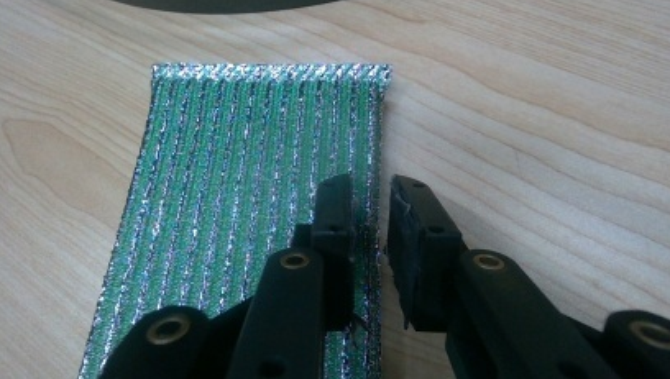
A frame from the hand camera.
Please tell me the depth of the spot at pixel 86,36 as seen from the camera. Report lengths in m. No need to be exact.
0.18
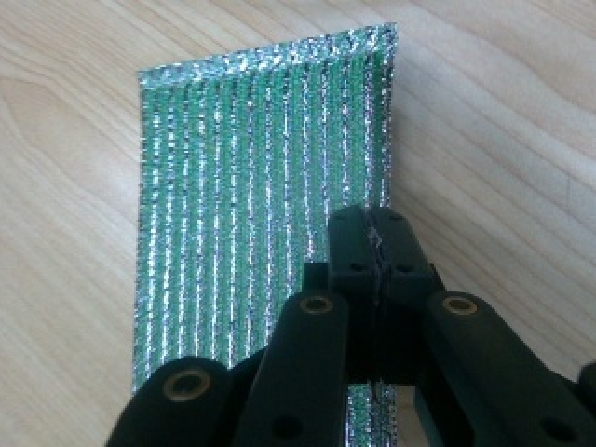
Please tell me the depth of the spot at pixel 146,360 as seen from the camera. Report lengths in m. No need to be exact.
0.13
